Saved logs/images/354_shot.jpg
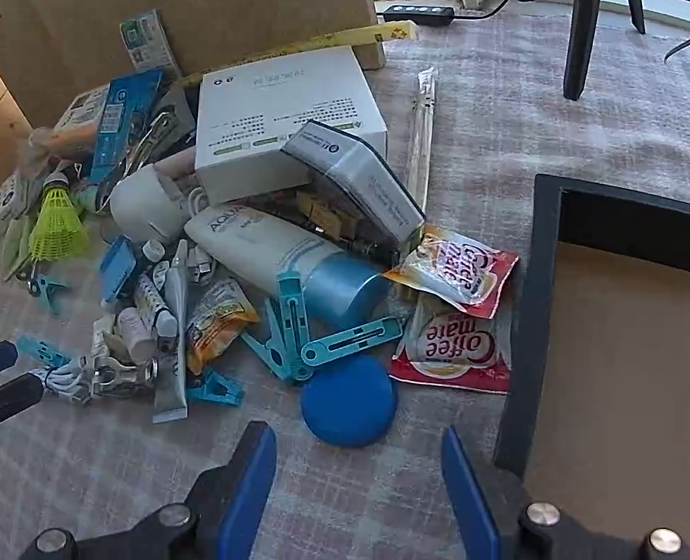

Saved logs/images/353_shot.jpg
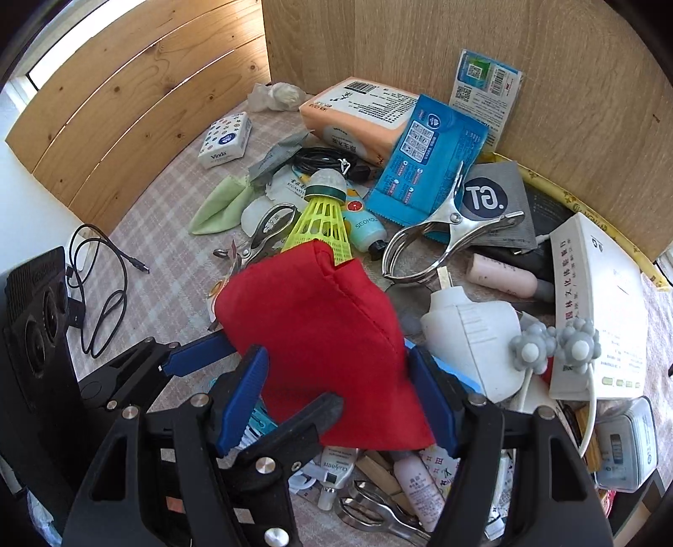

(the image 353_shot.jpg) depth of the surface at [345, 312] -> 9.7 centimeters
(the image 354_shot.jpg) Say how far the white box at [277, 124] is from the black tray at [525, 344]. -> 19.6 centimeters
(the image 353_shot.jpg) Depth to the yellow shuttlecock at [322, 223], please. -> 14.2 centimeters
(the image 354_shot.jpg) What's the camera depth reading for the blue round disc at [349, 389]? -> 21.1 centimeters
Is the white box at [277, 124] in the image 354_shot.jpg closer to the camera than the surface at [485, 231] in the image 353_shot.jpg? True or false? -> False
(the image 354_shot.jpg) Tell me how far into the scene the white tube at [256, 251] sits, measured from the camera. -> 24.3 centimeters
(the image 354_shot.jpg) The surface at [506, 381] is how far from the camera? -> 20.3 centimeters
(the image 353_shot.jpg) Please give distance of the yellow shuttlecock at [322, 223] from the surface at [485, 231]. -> 10.5 centimeters
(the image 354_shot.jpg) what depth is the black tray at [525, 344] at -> 16.3 centimeters
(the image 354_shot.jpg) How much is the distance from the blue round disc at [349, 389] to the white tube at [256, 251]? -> 9.4 centimeters
